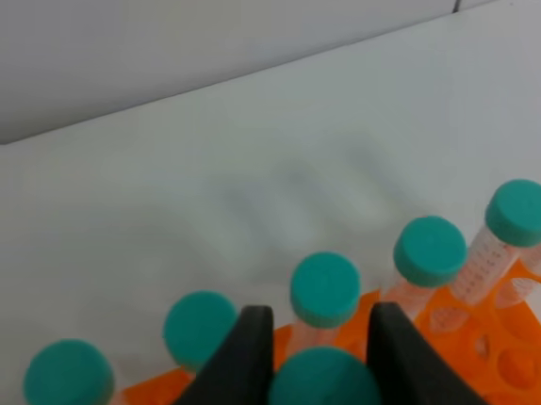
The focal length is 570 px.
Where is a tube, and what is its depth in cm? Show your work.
Pixel: (325, 391)
Edges: (270, 387), (376, 387)
Size in the image = 376 − 270 = 106 px
Real size ≈ 1.8 cm
Distance = focal length × real size / size in the image = 570 × 1.8 / 106 = 9.7 cm
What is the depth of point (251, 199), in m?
0.355
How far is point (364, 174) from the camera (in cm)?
36.6
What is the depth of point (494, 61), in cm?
42.5
